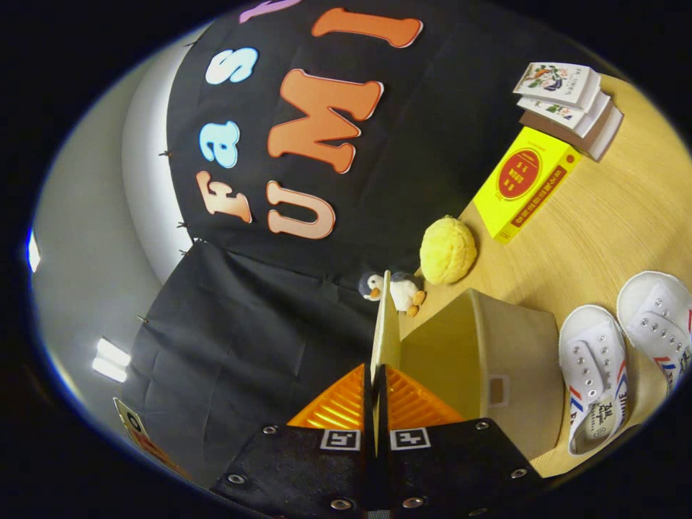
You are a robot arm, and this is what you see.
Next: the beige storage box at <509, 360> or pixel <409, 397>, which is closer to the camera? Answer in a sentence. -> Pixel <409, 397> is closest.
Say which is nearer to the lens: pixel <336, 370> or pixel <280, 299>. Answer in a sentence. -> That would be pixel <336, 370>.
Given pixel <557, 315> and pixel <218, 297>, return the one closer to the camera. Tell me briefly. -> pixel <557, 315>
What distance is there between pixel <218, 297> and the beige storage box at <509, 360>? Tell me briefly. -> Close to 1.232 meters.
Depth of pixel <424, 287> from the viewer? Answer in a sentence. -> It's 0.729 meters away.
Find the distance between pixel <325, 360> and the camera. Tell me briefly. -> Close to 1.000 meters.
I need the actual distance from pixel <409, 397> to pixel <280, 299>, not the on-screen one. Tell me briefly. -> Estimated: 1.136 meters.
